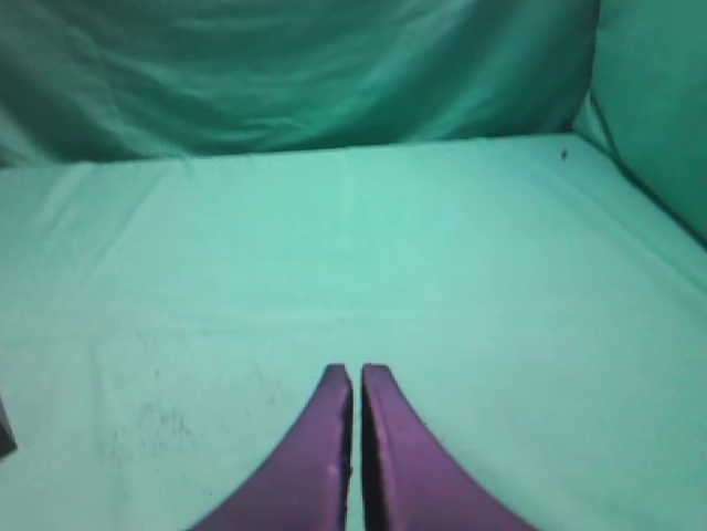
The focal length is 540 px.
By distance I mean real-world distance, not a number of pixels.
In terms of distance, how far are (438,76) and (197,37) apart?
31.0 cm

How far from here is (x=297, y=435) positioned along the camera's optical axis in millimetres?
86

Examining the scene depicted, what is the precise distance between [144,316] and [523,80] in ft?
1.745

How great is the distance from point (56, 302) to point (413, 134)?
0.482 metres

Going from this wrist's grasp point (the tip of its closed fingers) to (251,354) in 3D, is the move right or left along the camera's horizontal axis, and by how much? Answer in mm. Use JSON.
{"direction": "left", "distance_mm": 76}

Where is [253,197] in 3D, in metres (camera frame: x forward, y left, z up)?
(0.629, 0.119, 0.056)

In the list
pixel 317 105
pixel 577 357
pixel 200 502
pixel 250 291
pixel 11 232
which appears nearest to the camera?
pixel 200 502

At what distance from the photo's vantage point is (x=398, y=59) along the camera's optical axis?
0.692 metres

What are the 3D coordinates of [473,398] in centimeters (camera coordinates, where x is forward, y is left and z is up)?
(34.8, -7.5, -9.8)

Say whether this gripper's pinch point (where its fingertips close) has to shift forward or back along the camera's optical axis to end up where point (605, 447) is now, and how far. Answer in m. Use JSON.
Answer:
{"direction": "forward", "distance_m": 0.189}

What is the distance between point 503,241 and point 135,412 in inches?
13.20

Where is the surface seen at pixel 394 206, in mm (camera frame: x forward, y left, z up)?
(579, -42, 42)

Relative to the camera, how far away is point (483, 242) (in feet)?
1.651

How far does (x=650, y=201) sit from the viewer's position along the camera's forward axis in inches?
21.14

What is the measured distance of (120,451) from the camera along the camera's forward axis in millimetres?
338

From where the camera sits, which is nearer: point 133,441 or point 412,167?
point 133,441

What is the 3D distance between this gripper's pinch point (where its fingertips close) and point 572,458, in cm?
24.0

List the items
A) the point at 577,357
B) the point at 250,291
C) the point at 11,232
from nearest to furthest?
the point at 577,357
the point at 250,291
the point at 11,232

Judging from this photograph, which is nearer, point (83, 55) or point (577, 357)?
point (577, 357)

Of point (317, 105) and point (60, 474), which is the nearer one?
point (60, 474)

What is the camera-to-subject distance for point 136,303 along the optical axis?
472 mm

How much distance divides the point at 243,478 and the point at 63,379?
17.4 centimetres

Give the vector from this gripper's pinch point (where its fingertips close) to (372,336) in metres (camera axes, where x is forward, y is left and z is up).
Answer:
(0.286, -0.014, -0.043)

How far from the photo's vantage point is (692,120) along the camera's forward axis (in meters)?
0.481

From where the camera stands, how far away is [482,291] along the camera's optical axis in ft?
1.448

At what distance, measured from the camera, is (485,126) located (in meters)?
0.733

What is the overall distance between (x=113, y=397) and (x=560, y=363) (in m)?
0.307
